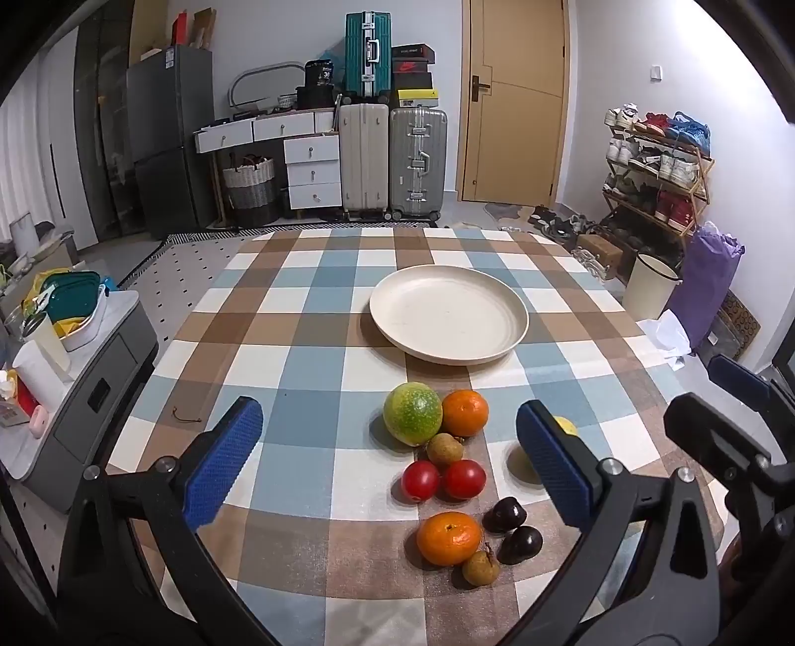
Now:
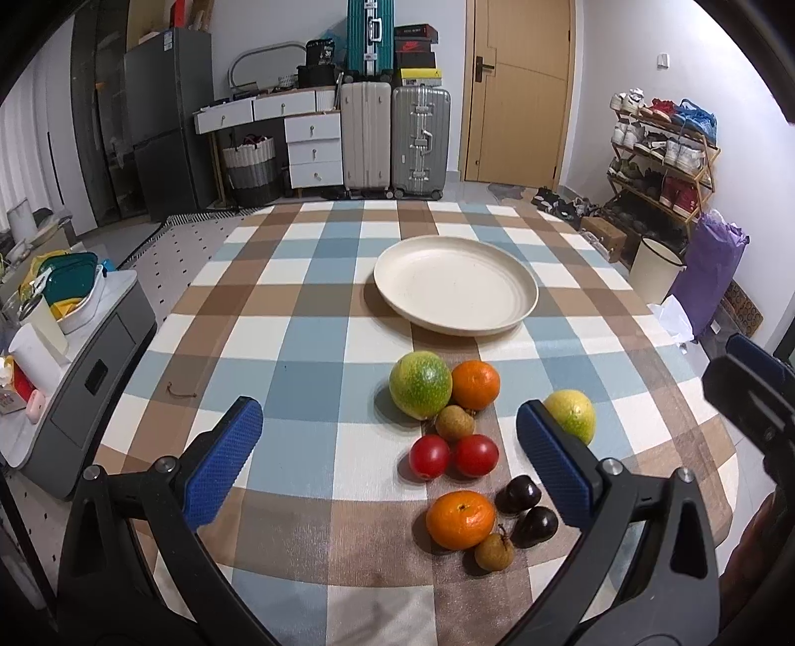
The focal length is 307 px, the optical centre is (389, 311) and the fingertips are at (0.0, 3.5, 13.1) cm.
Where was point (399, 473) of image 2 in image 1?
[392, 495]
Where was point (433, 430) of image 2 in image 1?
[424, 455]
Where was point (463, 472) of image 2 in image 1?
[452, 495]
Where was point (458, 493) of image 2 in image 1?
[446, 514]
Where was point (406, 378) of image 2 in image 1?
[398, 408]
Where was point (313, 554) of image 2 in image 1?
[312, 569]
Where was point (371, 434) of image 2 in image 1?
[366, 459]
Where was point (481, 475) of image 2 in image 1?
[469, 497]
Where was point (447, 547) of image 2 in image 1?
[437, 563]
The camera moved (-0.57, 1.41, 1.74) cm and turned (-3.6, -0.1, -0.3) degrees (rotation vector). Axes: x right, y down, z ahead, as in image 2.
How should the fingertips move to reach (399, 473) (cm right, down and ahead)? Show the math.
In image 1: (392, 495)
Lens distortion: too large to triangulate
Estimated depth ≈ 22.8 cm
Right of the camera ≈ 0.8 cm
Down from the camera ≈ 13.4 cm
Offset = (right, down, depth) - fingertips = (0.8, 13.4, 22.8) - (0.0, 3.5, 13.1) = (0.8, 9.9, 9.7) cm
Is that point where the fingertips would close? no
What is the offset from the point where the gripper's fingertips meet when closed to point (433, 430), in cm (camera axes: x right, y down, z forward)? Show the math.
In image 1: (424, 455)
Lens distortion: too large to triangulate
Estimated depth ≈ 25.9 cm
Right of the camera ≈ 3.9 cm
Down from the camera ≈ 10.7 cm
Offset = (right, down, depth) - fingertips = (3.9, 10.7, 25.9) - (0.0, 3.5, 13.1) = (3.9, 7.2, 12.8) cm
Is that point where the fingertips would close? no
